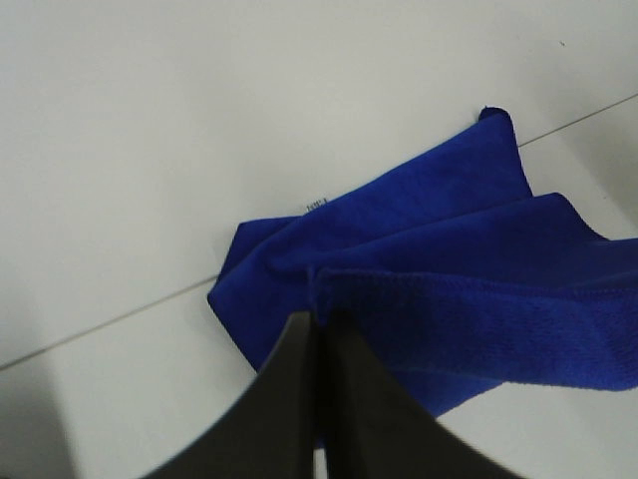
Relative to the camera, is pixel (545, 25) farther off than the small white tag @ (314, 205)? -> Yes.
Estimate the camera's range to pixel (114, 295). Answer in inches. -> Around 17.4 inches.
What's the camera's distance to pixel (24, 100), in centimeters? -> Around 52.6 centimeters.
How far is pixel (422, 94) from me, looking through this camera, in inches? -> Around 21.3 inches.
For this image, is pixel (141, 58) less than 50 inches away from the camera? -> Yes.
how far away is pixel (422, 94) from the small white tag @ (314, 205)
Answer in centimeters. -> Around 18.0 centimeters.
